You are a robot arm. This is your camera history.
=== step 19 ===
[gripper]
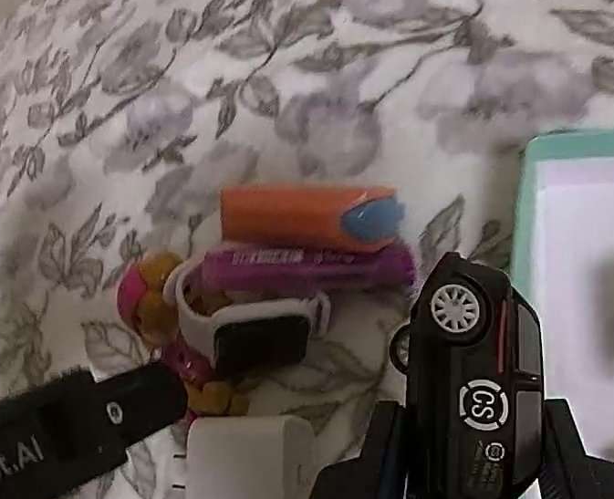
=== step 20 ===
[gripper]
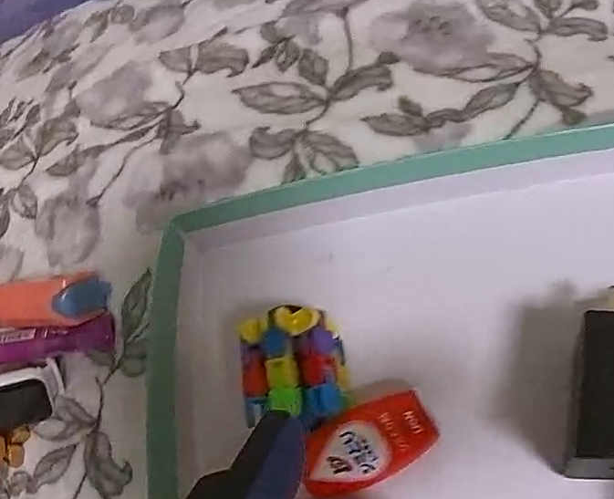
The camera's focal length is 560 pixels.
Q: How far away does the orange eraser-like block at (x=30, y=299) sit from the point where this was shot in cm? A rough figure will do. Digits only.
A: 25
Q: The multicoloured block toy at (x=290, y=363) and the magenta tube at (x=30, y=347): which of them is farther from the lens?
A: magenta tube
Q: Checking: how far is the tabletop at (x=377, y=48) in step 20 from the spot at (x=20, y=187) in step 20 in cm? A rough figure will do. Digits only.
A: 25
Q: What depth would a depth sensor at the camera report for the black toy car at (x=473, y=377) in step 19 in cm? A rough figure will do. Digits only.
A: 10
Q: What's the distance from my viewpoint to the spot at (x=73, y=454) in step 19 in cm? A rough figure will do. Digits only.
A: 10
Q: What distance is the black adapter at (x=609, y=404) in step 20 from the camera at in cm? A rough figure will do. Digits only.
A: 14
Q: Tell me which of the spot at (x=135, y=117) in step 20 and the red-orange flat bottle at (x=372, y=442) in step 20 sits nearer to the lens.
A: red-orange flat bottle at (x=372, y=442) in step 20
